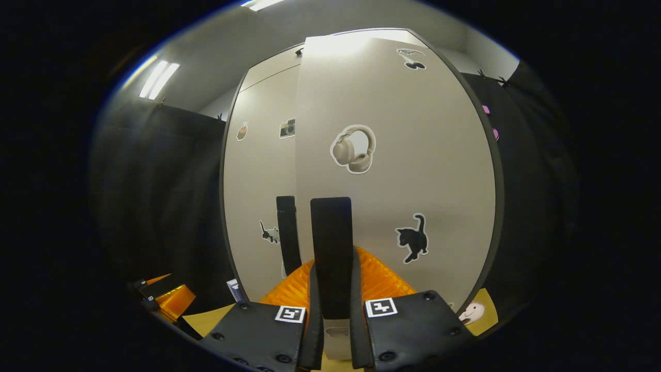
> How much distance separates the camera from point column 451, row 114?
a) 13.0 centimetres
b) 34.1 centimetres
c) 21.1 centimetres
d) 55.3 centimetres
a
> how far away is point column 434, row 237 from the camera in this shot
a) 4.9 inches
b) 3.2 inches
a
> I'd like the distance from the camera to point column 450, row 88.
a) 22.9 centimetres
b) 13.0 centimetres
b
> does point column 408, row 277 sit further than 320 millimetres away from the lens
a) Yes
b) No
b
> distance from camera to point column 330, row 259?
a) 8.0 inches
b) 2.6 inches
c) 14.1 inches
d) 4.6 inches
d
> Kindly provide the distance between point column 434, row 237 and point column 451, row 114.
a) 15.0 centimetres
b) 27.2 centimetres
a
